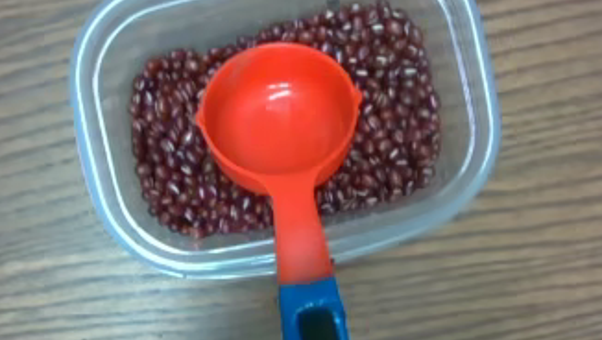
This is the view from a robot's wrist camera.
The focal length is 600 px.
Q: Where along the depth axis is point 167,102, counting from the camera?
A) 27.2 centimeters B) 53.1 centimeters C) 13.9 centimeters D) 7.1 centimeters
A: A
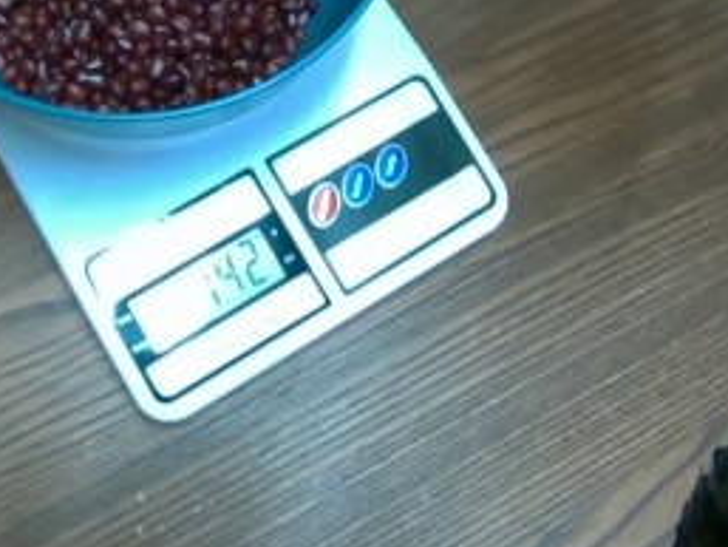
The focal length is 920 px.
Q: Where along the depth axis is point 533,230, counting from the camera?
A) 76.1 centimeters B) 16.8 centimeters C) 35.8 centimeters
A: C
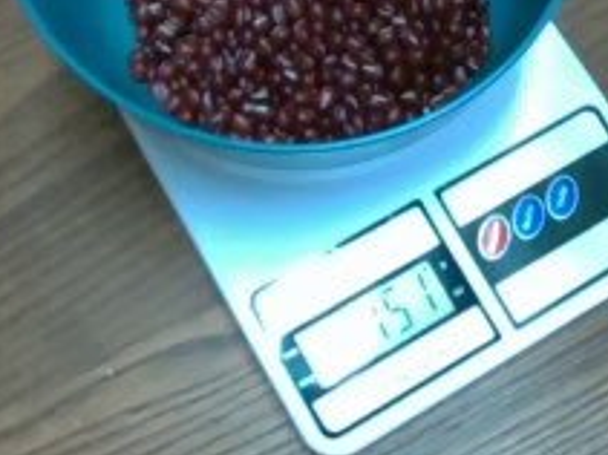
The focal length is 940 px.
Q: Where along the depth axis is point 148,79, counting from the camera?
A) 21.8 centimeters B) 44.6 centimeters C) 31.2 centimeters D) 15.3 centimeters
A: C
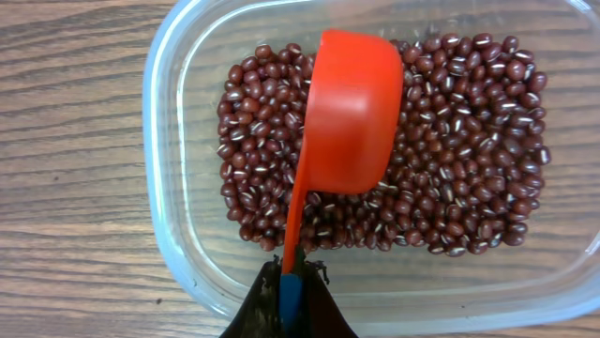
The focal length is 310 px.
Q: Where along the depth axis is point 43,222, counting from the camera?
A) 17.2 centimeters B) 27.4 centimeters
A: A
